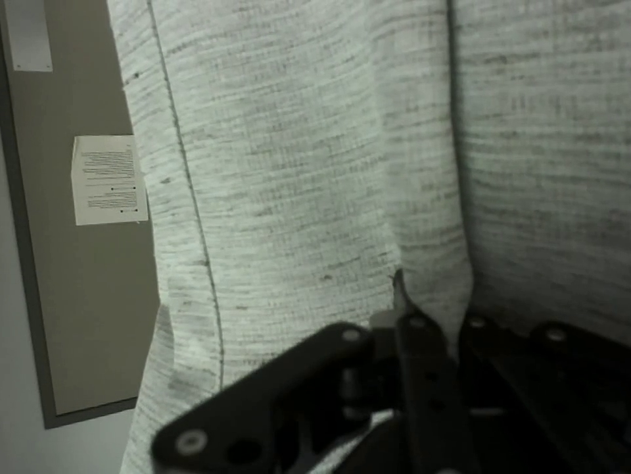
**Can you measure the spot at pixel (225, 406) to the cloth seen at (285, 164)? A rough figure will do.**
Approximately 96 mm.

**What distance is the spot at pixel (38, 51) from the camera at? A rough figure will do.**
Estimated at 1464 mm.

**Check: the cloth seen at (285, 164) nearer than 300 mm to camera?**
Yes.

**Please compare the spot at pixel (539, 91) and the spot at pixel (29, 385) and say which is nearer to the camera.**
The spot at pixel (539, 91), I think.

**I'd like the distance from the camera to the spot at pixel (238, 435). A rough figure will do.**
Estimated at 88 mm.

